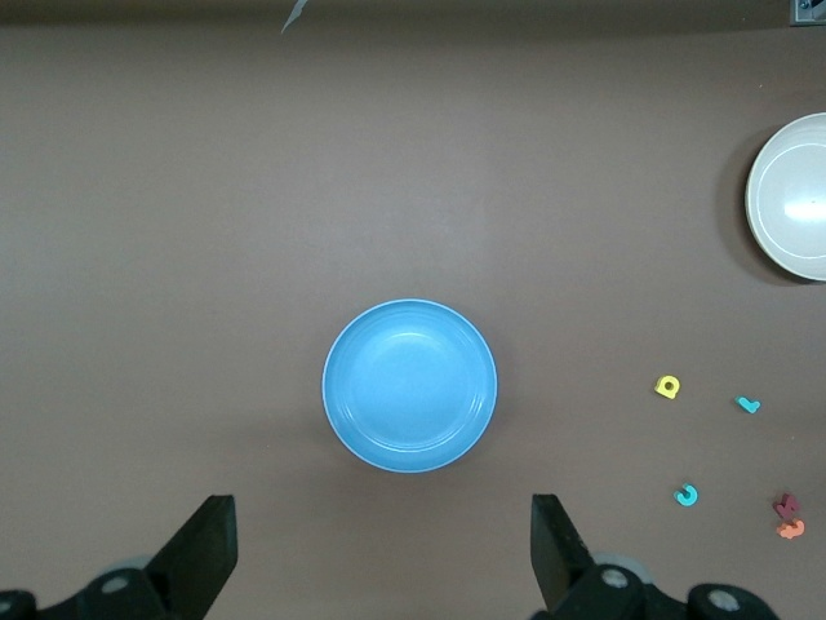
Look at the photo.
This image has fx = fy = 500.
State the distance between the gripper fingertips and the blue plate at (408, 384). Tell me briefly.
42 cm.

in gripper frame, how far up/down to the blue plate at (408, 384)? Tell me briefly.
The gripper should go 5 cm down.

